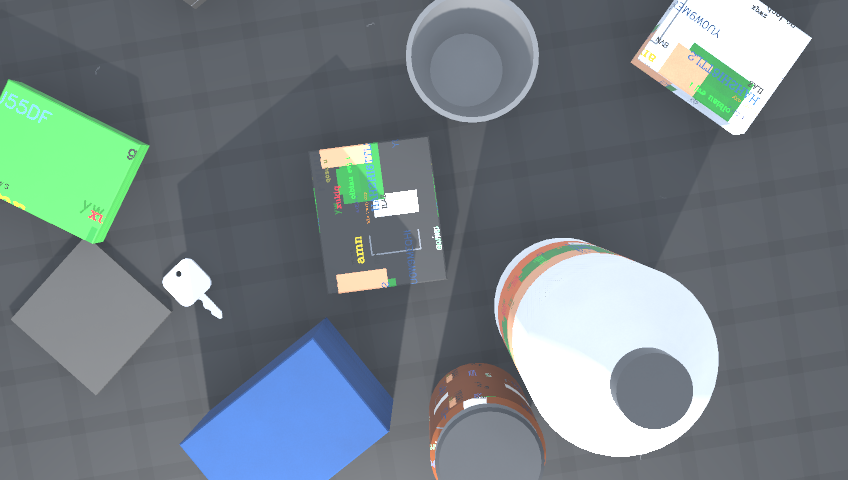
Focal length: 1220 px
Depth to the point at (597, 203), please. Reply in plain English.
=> I'd estimate 781 mm.
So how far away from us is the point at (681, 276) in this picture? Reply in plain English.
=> Approximately 784 mm.
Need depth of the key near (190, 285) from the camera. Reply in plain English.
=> Looks like 780 mm.
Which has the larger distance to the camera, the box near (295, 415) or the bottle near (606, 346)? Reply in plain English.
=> I'd go with the box.
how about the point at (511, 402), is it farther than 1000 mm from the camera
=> no
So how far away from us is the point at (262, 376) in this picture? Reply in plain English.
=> I'd estimate 698 mm.
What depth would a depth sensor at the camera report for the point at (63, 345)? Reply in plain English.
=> Roughly 779 mm.
